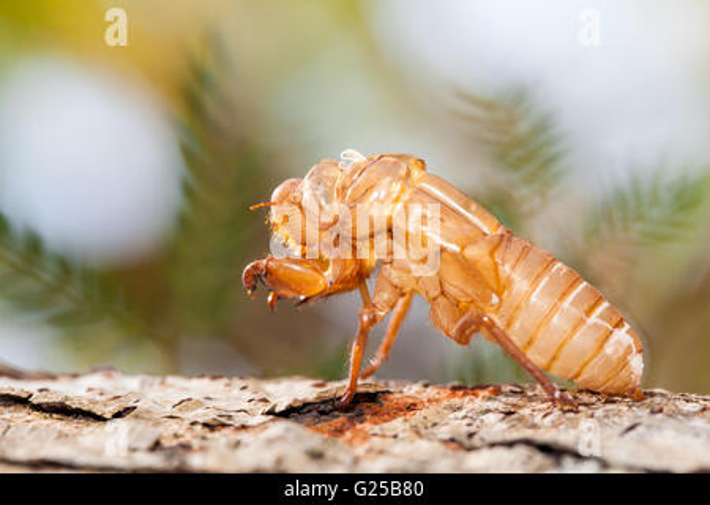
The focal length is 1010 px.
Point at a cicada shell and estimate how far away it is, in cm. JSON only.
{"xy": [452, 281], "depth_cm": 7.0}
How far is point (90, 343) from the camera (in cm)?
7.8
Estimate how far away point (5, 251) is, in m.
0.071
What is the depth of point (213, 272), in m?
0.075
